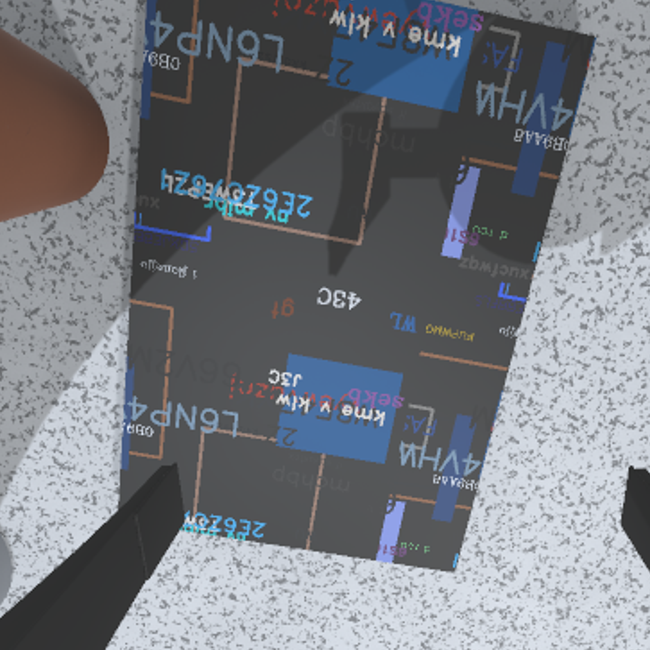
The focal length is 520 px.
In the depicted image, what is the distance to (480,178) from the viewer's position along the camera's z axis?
203 millimetres

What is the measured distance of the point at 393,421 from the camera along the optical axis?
0.232 meters

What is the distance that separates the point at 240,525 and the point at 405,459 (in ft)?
0.281

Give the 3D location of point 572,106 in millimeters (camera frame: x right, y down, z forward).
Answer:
(95, -84, 193)

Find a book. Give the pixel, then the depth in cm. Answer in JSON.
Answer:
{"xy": [332, 249], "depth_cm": 21.7}

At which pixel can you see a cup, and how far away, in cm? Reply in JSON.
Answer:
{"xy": [2, 117], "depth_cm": 15.8}

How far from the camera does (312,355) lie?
9.03 inches

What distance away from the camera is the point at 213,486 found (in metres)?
0.250

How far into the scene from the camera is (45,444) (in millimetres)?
272

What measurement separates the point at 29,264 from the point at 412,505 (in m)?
0.203

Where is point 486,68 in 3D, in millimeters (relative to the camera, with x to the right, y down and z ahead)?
(61, -96, 194)

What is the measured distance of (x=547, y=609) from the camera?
264 mm

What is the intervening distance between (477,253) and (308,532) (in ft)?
0.500

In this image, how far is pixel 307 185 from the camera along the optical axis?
21.3 centimetres

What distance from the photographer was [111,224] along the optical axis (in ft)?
0.793
